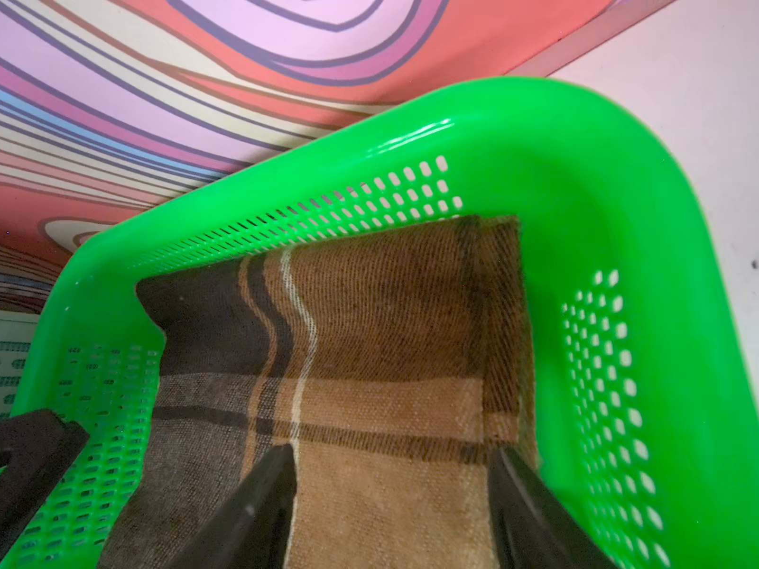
* **end effector lateral offset to the bright green basket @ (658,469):** 0.07m right
